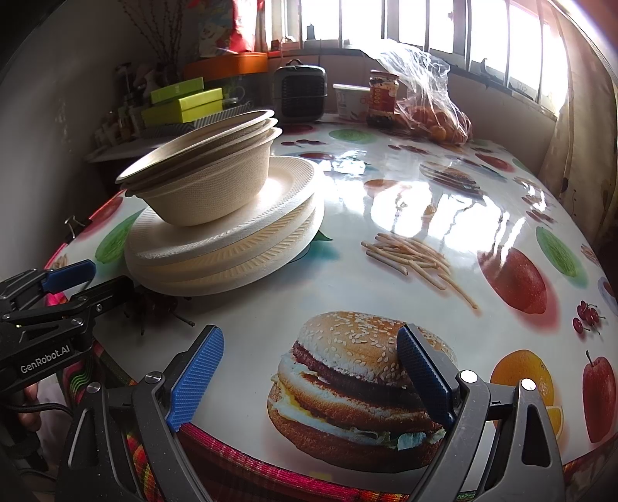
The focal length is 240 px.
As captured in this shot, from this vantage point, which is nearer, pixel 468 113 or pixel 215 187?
pixel 215 187

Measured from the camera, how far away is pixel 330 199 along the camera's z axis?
0.707ft

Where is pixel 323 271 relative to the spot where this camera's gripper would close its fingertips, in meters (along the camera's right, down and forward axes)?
(0.009, -0.031, 0.025)

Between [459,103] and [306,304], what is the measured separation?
78.7cm

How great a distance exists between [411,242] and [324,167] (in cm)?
15.1

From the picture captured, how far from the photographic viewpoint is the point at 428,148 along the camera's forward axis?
0.37 metres

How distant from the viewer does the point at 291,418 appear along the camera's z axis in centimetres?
9.1

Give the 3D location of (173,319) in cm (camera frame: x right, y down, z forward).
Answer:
(-8.4, 3.5, 12.7)

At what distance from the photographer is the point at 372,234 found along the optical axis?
0.592 ft

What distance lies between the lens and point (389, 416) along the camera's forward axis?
8.8 centimetres

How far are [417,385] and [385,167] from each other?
0.27 meters

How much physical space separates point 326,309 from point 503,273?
154mm

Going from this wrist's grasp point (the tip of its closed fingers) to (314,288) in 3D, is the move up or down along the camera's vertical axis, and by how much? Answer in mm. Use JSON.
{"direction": "up", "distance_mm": 21}

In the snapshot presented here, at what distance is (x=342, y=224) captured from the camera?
7.44 inches

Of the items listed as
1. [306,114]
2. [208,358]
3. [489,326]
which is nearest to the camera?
[208,358]

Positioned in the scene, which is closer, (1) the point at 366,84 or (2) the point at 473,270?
(2) the point at 473,270

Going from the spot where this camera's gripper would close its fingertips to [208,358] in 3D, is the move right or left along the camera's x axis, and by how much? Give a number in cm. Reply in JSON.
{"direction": "left", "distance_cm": 4.6}

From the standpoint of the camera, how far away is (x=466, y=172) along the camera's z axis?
0.30m

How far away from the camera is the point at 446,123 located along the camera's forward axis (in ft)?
1.27

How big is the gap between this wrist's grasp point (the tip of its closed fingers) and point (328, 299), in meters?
0.02

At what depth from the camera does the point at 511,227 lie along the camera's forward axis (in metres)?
0.20

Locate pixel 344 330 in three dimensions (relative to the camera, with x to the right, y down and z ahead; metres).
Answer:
(0.019, 0.036, 0.124)

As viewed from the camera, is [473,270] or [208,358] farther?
[473,270]

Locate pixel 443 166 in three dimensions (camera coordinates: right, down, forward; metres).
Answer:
(0.207, -0.148, 0.302)

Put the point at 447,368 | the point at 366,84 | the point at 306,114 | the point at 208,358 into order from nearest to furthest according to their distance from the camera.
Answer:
the point at 447,368, the point at 208,358, the point at 306,114, the point at 366,84

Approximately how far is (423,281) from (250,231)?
0.11 meters

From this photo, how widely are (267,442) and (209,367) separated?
4.3 centimetres
